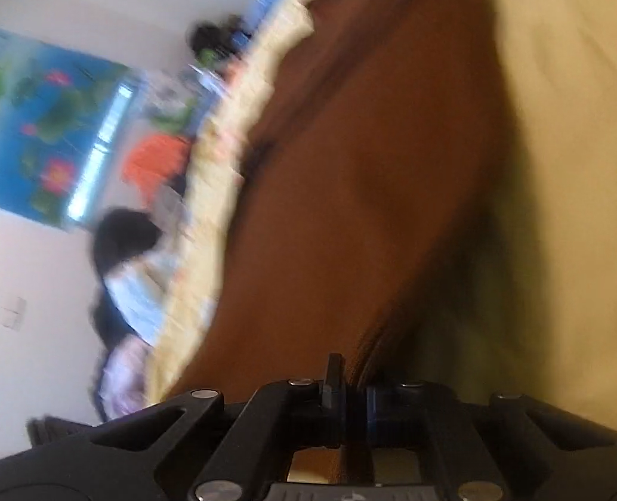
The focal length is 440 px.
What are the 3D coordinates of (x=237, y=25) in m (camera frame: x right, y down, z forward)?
(-0.495, -1.468, 2.647)

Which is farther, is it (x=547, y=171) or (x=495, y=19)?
(x=495, y=19)

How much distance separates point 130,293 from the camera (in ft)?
3.253

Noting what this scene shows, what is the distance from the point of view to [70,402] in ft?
6.859

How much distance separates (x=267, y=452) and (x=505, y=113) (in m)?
0.176

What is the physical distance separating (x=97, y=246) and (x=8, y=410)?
1619 millimetres

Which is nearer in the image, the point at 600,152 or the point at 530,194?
the point at 600,152

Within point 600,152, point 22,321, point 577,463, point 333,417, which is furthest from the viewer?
point 22,321

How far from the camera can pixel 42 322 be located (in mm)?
2126

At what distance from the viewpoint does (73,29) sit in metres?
2.460

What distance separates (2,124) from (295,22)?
7.655 ft

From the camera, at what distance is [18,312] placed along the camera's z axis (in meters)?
2.085

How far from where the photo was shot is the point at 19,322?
2075 millimetres

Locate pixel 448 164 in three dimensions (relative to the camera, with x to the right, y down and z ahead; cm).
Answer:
(5.9, -3.7, 18.2)

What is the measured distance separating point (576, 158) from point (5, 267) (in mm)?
2676

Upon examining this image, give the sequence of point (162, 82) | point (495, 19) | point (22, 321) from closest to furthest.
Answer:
point (495, 19)
point (22, 321)
point (162, 82)

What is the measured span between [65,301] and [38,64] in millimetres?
1479

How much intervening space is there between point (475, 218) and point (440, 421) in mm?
122

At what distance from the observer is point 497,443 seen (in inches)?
2.96

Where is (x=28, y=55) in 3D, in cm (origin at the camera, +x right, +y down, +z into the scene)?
(-182.0, -124.0, 225.1)

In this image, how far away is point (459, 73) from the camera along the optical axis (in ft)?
0.670

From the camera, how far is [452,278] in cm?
18.9

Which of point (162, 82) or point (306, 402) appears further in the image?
point (162, 82)
